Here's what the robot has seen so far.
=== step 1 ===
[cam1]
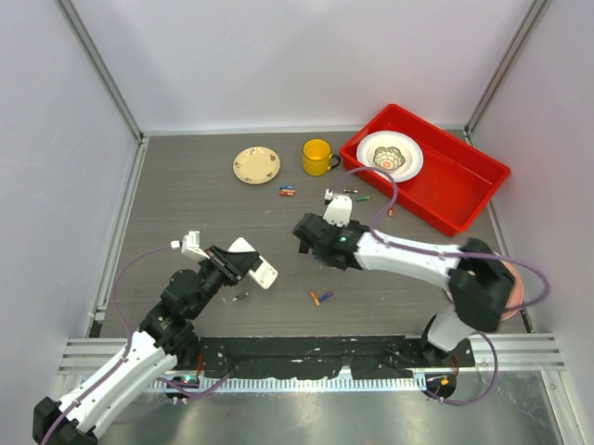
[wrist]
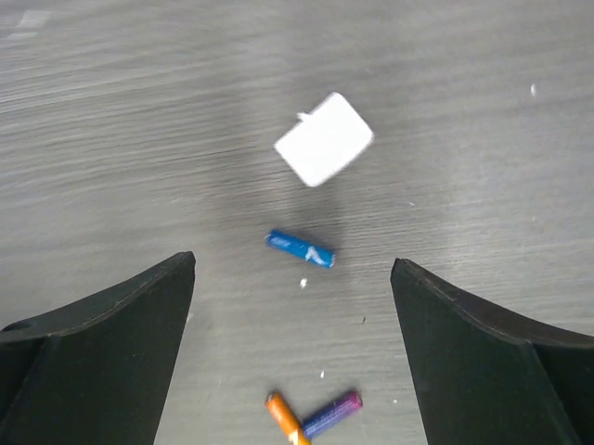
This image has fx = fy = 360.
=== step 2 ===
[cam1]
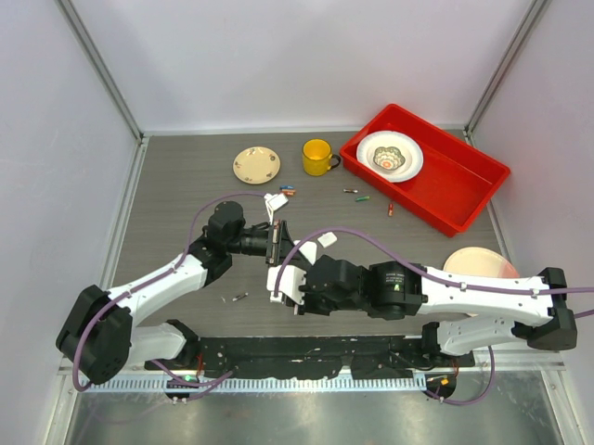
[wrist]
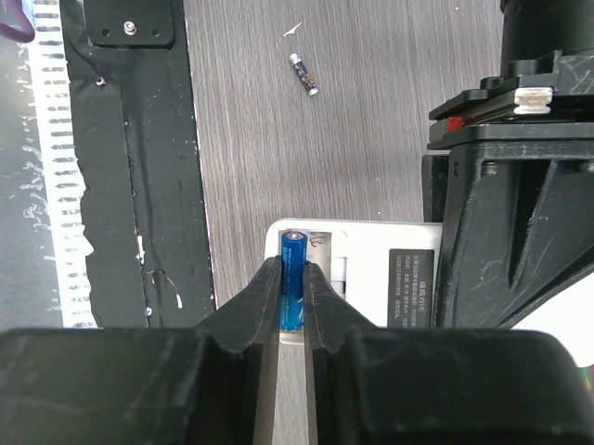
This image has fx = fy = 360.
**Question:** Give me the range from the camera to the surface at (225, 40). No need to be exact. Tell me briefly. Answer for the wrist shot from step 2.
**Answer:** Depth: 13 inches.

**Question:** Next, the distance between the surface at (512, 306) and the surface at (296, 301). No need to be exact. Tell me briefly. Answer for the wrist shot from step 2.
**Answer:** About 3 inches, straight-line.

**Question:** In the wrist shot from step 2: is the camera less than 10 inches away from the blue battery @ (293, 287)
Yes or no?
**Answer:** Yes.

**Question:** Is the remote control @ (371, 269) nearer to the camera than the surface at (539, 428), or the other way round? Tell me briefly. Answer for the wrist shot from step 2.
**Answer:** The surface at (539, 428), it seems.

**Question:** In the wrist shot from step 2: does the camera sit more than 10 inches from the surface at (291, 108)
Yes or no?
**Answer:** Yes.

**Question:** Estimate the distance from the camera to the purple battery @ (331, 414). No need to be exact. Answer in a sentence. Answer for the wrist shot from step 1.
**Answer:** I'd say 9 inches.

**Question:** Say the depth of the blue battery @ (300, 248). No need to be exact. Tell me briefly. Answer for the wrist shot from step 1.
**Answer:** 9 inches.

